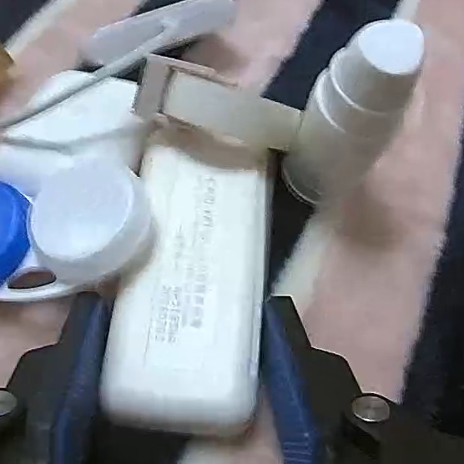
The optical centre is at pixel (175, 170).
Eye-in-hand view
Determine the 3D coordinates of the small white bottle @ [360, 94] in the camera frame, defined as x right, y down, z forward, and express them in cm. (4.2, -2.0, 11.2)
